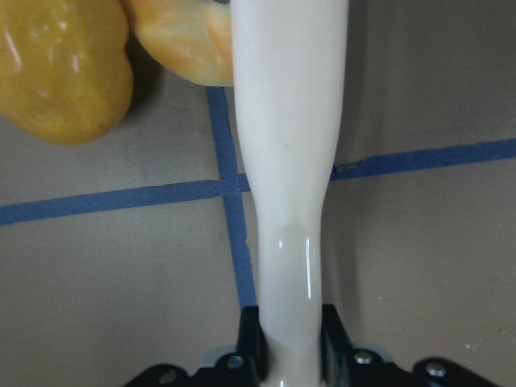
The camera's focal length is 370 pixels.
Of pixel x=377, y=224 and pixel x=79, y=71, pixel x=377, y=224 is lower.
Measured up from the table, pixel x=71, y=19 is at 4.0 cm.
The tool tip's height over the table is 4.6 cm.
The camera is 18.8 cm above the table.
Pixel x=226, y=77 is 2.2 cm above the table.
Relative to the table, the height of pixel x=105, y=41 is 3.2 cm.
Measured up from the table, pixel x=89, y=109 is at 3.2 cm.
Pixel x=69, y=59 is 3.8 cm above the table.
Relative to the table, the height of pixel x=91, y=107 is 3.2 cm.
